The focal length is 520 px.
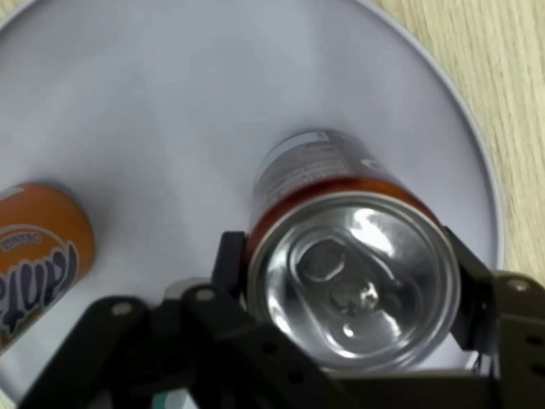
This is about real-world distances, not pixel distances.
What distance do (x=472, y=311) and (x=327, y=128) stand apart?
0.110m

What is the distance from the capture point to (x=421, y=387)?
0.302 ft

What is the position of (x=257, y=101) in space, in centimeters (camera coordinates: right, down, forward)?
(-0.7, -4.5, 22.4)

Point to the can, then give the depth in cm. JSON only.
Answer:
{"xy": [319, 166], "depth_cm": 15.9}

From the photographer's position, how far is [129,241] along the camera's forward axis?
248 millimetres

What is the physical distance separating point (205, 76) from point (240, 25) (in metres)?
0.026

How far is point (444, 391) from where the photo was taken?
0.091 meters

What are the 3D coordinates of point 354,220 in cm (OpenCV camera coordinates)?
(2.2, 0.4, 13.9)

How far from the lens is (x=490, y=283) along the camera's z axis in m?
0.131

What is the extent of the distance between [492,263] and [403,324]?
0.343 feet

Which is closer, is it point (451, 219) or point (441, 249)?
point (441, 249)

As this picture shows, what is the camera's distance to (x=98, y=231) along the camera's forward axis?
0.247 meters

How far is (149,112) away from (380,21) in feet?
0.343

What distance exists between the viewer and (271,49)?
0.714 ft

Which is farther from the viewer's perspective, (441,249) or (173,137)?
(173,137)

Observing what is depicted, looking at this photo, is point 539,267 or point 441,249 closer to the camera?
point 441,249

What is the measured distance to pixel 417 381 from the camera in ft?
0.307

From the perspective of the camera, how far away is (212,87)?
0.735 ft
